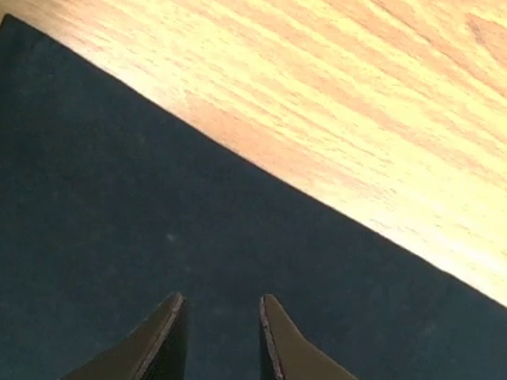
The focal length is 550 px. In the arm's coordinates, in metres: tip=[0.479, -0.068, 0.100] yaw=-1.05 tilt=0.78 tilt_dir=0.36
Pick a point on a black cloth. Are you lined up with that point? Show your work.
Black cloth: at (78, 204)
Going straight down, the gripper lands at: (196, 263)
Error right in the image ≈ -0.047 m
Error up in the image ≈ 0.025 m
Image right, in the arm's axes = (cos(yaw), sin(yaw)) = (cos(-1.05), sin(-1.05)) = (0.498, -0.867)
Image up, in the arm's axes = (-sin(yaw), cos(yaw)) = (0.867, 0.498)
Move = error right × image right + error up × image up = -0.047 × (0.498, -0.867) + 0.025 × (0.867, 0.498) = (-0.002, 0.053) m
Target = tip + move = (0.479, -0.068) + (-0.002, 0.053) = (0.477, -0.015) m
Distance to move = √((-0.002)² + 0.053²) = 0.053 m
Lined up (within 0.02 m)? 0.053 ≥ 0.02, so no
